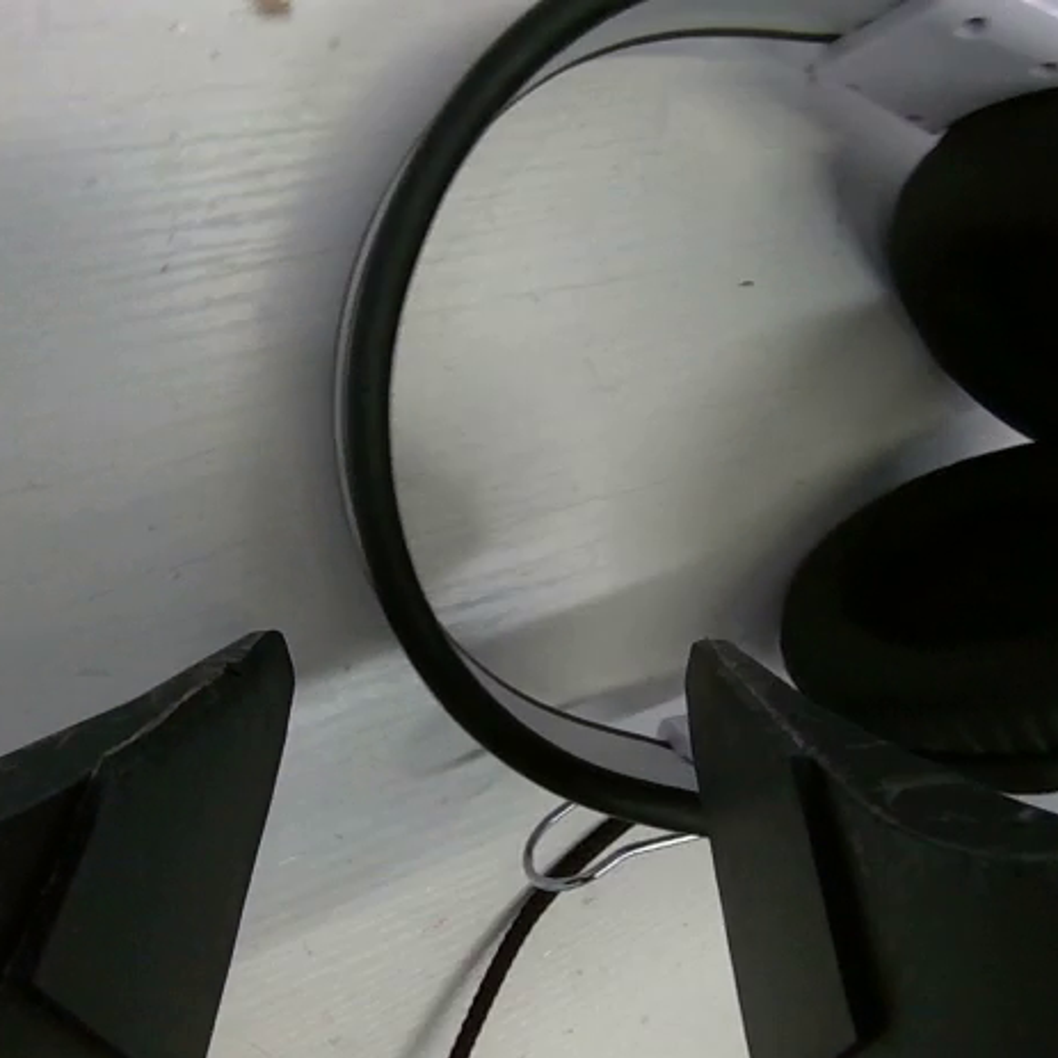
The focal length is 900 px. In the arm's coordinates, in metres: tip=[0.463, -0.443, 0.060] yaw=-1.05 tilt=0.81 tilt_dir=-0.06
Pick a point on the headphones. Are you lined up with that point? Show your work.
Headphones: at (1038, 618)
Going straight down, the gripper lands at: (485, 657)
Error right in the image: about 0.096 m
Error up in the image: about 0.001 m
Image right, in the arm's axes = (cos(yaw), sin(yaw)) = (cos(-1.05), sin(-1.05)) = (0.498, -0.867)
Image up, in the arm's axes = (-sin(yaw), cos(yaw)) = (0.867, 0.498)
Move = error right * image right + error up * image up = 0.096 * (0.498, -0.867) + 0.001 * (0.867, 0.498) = (0.049, -0.083) m
Target = tip + move = (0.463, -0.443) + (0.049, -0.083) = (0.512, -0.526) m
Length of the move = sqrt(0.049^2 + (-0.083)^2) = 0.096 m
Lined up (within 0.02 m)? 0.096 >= 0.02, so no
